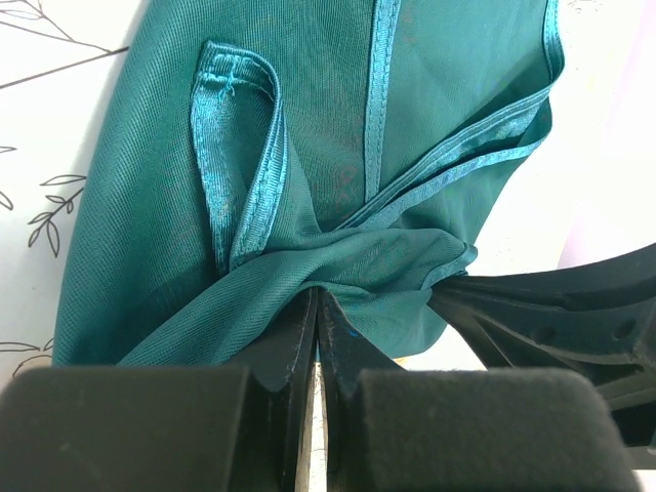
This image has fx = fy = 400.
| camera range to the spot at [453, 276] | 211 millimeters. |
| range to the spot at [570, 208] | 456 millimeters. |
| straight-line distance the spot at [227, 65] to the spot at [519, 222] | 301 millimeters. |
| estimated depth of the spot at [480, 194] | 234 millimeters. |
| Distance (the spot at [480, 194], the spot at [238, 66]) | 177 millimeters. |
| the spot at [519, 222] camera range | 332 millimeters. |
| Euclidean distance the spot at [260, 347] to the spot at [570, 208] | 479 millimeters. |
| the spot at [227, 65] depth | 98 millimeters. |
